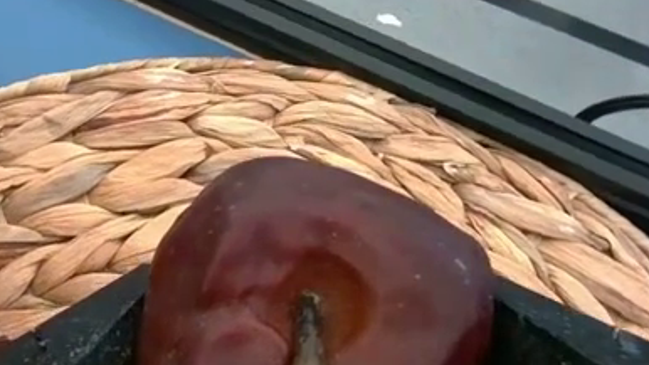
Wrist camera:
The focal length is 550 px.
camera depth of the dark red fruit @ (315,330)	3 inches
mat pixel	(128,172)
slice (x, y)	no slice visible
